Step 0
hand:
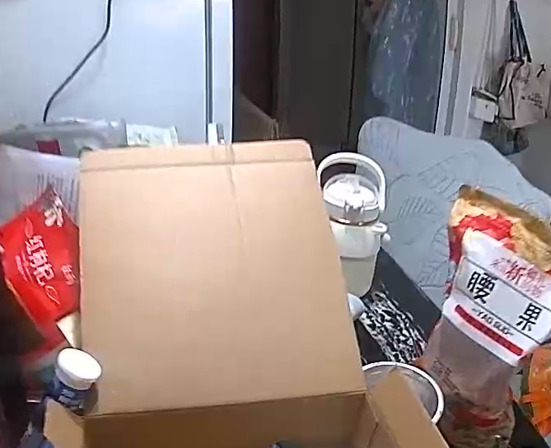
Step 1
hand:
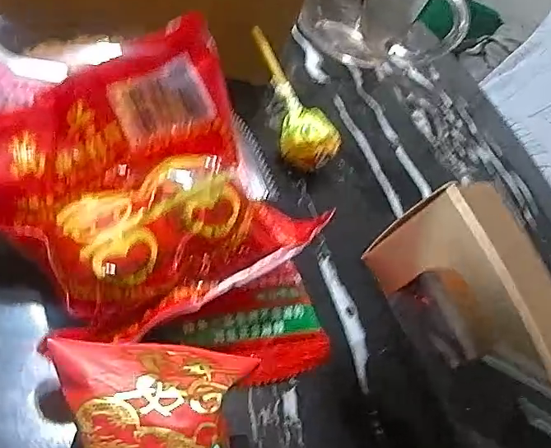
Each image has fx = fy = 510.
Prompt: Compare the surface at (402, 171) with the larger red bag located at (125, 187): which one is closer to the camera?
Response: the larger red bag located at (125, 187)

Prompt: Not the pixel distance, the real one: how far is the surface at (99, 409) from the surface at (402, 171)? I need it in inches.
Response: 9.1 inches

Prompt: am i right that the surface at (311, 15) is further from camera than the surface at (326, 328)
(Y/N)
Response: Y

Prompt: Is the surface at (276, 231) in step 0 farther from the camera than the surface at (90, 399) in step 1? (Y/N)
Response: Y

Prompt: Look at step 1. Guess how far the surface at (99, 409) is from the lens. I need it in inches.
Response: 3.5 inches

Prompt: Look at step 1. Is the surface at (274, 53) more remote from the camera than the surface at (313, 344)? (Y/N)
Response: Y

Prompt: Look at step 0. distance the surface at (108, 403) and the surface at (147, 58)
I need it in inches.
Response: 30.2 inches

